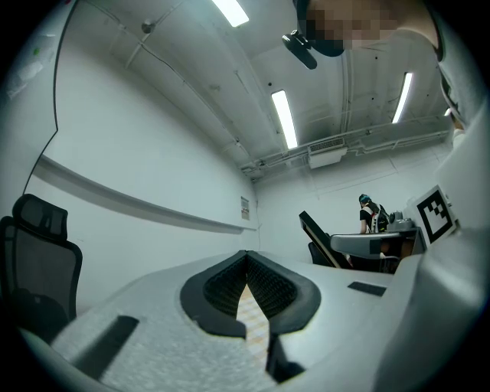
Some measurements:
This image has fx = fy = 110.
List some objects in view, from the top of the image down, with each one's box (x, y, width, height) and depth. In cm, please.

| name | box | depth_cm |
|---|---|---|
| ceiling light | [272, 90, 26, 59] | 127.2 |
| white air conditioner | [309, 138, 39, 30] | 226.6 |

